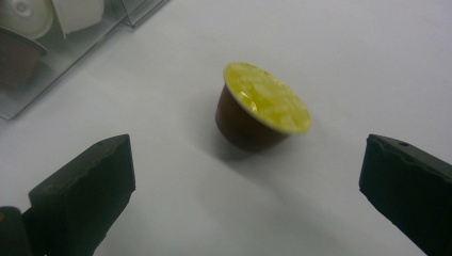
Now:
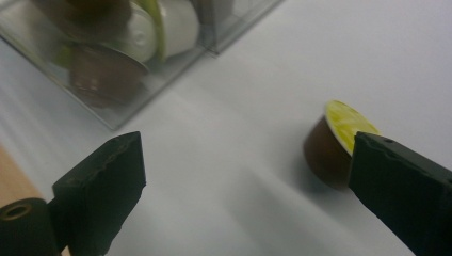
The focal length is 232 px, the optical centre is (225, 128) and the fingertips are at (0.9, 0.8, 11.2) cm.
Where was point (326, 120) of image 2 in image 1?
[227, 86]
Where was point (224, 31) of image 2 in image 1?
[139, 1]
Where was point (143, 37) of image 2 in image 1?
[26, 7]
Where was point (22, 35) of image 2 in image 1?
out of view
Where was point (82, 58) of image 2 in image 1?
out of view
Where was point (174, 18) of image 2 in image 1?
out of view
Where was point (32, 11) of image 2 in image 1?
out of view
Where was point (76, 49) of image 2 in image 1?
out of view
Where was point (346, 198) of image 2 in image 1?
[264, 159]
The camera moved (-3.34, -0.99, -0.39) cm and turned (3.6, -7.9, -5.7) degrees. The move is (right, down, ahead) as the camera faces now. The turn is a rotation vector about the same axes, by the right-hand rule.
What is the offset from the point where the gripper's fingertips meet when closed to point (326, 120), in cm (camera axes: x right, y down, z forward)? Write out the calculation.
In image 1: (227, 86)
Lens distortion: small
With the camera's turn undone = (227, 86) rotated by (-3.6, 7.9, 5.7) degrees = (262, 102)
Parallax in x = 262 - 326 = -64 px
Pixels from centre = 262 - 225 = 37 px
Depth = (focal length * move right - pixels from centre * move ahead) / parallax = (232 * (-3.34) - 37 * (-0.39)) / (-64) = (-774.88 - (-14.43)) / (-64) = -760.45 / (-64) = 11.9 cm
Right of the camera = (x - centre x) * depth / focal length = (326 - 225) * 11.9 / 232 = 5.2 cm
Down from the camera = (y - centre y) * depth / focal length = (120 - 128) * 11.9 / 232 = -0.4 cm
Offset = (right, down, depth) - fingertips = (5.2, -0.4, 11.9) - (0.9, 0.8, 11.2) = (4.3, -1.2, 0.7) cm
Is that point where the fingertips would close? maybe
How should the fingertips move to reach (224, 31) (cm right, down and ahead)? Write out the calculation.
In image 1: (139, 1)
Lens distortion: small
With the camera's turn undone = (139, 1) rotated by (-3.6, 7.9, 5.7) degrees = (187, 18)
Parallax in x = 187 - 224 = -37 px
Pixels from centre = 187 - 225 = -38 px
Depth = (focal length * move right - pixels from centre * move ahead) / parallax = (232 * (-3.34) - (-38) * (-0.39)) / (-37) = (-774.88 - 14.82) / (-37) = -789.7 / (-37) = 21.3 cm
Right of the camera = (x - centre x) * depth / focal length = (224 - 225) * 21.3 / 232 = -0.1 cm
Down from the camera = (y - centre y) * depth / focal length = (31 - 128) * 21.3 / 232 = -8.9 cm
Offset = (right, down, depth) - fingertips = (-0.1, -8.9, 21.3) - (0.9, 0.8, 11.2) = (-1.0, -9.7, 10.1) cm
Is that point where the fingertips would close? no
